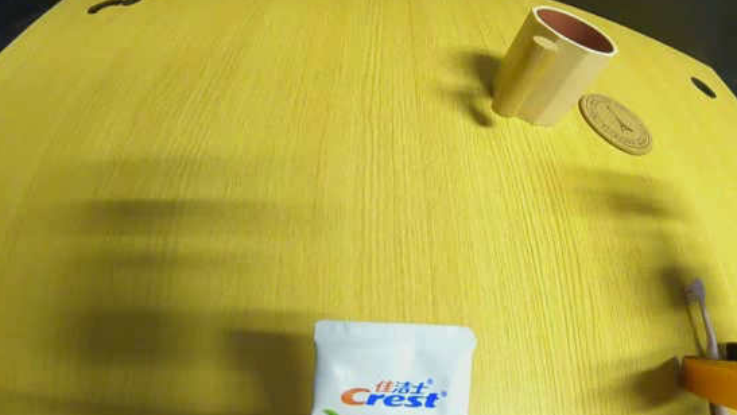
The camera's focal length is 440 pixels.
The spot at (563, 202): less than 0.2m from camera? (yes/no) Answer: No
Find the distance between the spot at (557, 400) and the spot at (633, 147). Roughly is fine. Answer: 0.30m
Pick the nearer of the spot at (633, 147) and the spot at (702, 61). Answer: The spot at (633, 147)
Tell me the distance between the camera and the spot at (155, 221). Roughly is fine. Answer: 0.25m
